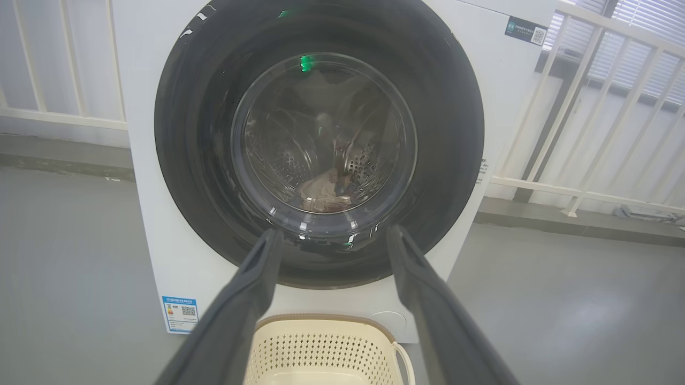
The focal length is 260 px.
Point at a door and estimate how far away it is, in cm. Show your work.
Location: (444, 133)
Edge pixels: (155, 144), (482, 144)
Size in pixels = 482 - 155 = 327 px
True size ≈ 44.6 cm
Distance = focal length * true size / size in pixels = 260 * 44.6 / 327 = 35.5 cm
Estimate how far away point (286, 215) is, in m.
0.459
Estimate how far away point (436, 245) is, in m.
0.487
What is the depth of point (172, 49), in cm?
31.8
